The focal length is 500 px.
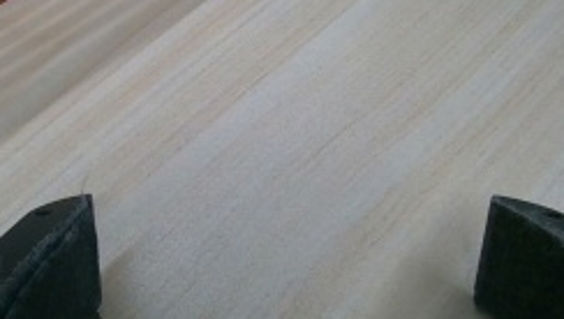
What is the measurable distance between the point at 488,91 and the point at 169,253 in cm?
9.2

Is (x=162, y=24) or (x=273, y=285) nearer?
(x=273, y=285)

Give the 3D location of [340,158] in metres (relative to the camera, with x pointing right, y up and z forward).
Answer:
(0.014, 0.000, 0.123)

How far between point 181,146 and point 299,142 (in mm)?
29

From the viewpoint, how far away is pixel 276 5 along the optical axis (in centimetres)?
14.9

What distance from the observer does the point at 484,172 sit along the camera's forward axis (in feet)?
0.41

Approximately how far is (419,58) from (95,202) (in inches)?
3.65

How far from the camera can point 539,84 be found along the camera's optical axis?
5.48 inches

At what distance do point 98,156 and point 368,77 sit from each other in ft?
0.24

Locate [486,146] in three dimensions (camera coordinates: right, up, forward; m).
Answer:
(0.050, 0.003, 0.127)

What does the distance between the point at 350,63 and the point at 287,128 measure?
0.091ft

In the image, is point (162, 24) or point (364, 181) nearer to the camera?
point (364, 181)

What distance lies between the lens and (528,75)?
141 millimetres

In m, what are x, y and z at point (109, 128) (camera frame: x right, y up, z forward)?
(-0.043, 0.008, 0.123)

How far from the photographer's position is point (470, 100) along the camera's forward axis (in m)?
0.14

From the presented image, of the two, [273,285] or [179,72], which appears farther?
[179,72]

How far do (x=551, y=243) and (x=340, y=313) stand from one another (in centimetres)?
4.3

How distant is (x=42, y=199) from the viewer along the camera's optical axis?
0.11 m

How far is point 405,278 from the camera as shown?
0.11 m

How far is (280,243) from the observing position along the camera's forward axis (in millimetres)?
110

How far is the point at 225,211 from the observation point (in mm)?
113
